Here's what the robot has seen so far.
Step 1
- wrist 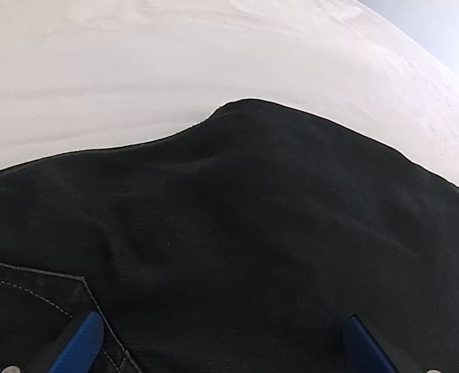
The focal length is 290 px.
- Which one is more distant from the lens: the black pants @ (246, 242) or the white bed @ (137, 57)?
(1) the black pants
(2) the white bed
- (2)
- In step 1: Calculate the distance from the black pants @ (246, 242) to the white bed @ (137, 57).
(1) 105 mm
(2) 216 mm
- (2)
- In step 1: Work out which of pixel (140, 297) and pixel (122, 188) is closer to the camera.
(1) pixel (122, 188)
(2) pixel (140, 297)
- (2)
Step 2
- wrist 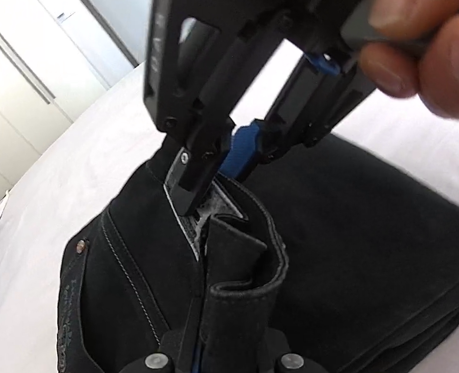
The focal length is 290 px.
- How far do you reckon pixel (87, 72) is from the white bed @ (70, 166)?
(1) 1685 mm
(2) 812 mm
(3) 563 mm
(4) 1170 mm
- (1)
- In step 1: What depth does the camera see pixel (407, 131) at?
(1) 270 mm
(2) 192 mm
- (1)
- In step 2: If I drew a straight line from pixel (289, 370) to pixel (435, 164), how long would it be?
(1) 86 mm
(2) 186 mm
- (2)
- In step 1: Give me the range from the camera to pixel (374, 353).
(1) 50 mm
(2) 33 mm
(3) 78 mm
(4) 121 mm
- (3)
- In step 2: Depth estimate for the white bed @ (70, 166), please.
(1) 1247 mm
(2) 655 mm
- (2)
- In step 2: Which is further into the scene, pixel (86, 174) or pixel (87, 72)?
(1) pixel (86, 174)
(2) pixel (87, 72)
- (2)
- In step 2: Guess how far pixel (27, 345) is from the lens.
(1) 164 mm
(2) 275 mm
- (2)
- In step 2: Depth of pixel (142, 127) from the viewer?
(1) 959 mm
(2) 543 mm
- (2)
